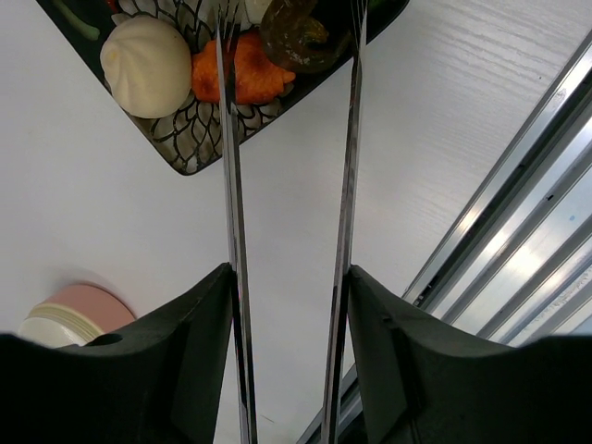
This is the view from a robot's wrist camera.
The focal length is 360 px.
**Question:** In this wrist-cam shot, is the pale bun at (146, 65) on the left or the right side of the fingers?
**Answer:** left

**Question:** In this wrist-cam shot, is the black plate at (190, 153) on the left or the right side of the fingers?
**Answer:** left

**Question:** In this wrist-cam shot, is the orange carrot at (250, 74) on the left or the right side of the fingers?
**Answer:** left

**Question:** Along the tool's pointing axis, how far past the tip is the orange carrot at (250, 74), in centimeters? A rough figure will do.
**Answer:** 12 centimeters

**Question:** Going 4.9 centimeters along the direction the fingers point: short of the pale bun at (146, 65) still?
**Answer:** yes

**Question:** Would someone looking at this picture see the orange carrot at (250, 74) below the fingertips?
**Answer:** no

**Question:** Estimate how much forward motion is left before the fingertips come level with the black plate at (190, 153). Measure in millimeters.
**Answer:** 122 millimeters

